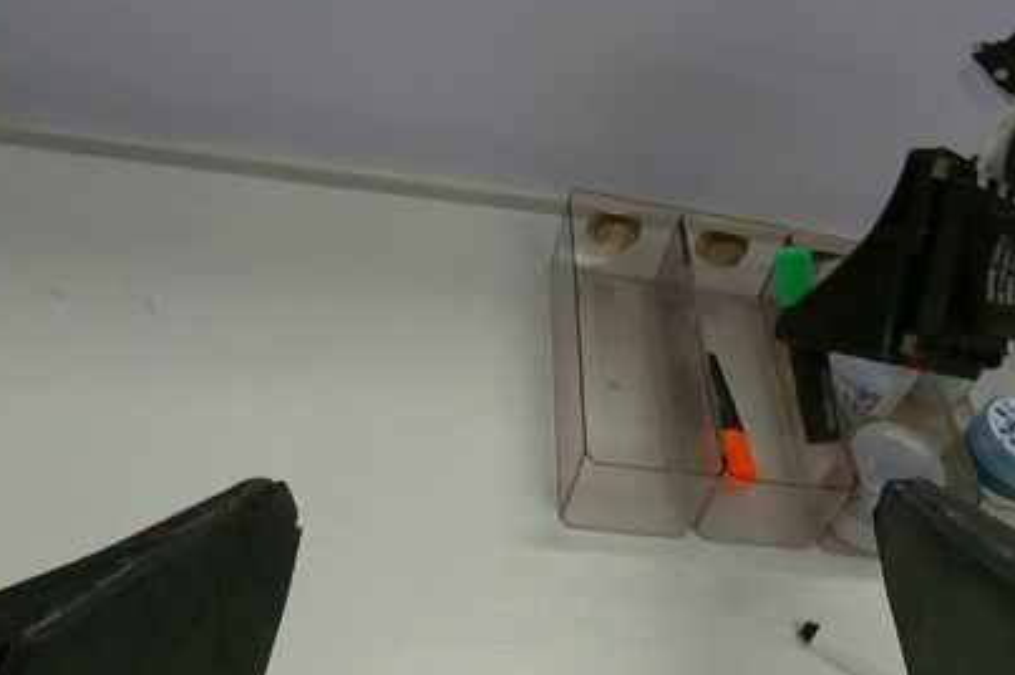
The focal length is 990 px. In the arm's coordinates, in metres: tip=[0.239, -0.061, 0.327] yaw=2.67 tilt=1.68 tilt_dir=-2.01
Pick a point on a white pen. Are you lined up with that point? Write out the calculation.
White pen: pixel (862, 666)
Spot straight below the gripper: below the image
Gap right in the image ≈ 0.226 m
Gap up in the image ≈ 0.179 m
Image right, in the arm's axes = (cos(yaw), sin(yaw)) = (cos(2.67), sin(2.67)) = (-0.891, 0.454)
Image up, in the arm's axes = (-sin(yaw), cos(yaw)) = (-0.454, -0.891)
Move = gap right · image right + gap up · image up = 0.226 · (-0.891, 0.454) + 0.179 · (-0.454, -0.891) = (-0.283, -0.057) m
Target = tip + move = (0.239, -0.061) + (-0.283, -0.057) = (-0.044, -0.118) m
Length of the move = √((-0.283)² + (-0.057)²) = 0.289 m
Lined up (within 0.02 m)? 0.289 ≥ 0.02, so no
